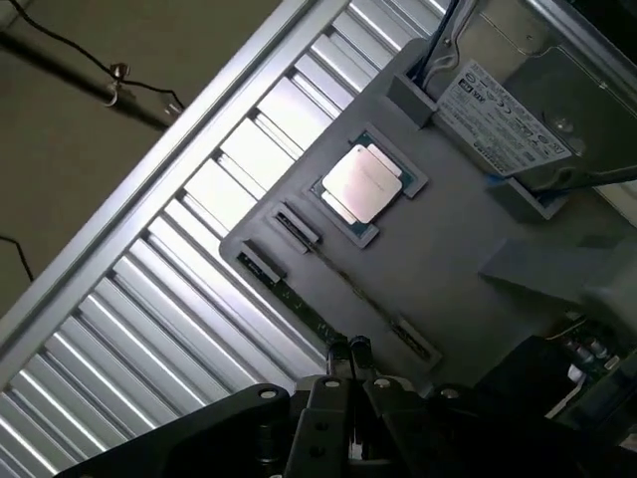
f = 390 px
Query: Please estimate how far the ram at (310,315) lies from the processor at (362,185). Tell me briefly.
Result: About 93 mm, straight-line.
Query: Check if the hard drive at (508,110) is closer to camera than the processor at (362,185). True or false?
Result: true
Query: camera to the ram at (310,315) longer than camera to the surface at (310,434)? True or false?
Result: true
Query: Find the distance between the surface at (169,381) and the camera. Tell me briefly.
Result: About 286 mm.
Query: What's the camera's distance to the surface at (481,26)? Tell me briefly.
Result: Close to 149 mm.
Query: Relative to the surface at (580,264), how far back does the surface at (311,362) sit? Answer in a sentence.
Result: The gap is 119 mm.
Query: The surface at (628,273) vs the surface at (515,235), which is nearer the lens? Answer in a sentence.
Result: It's the surface at (628,273).
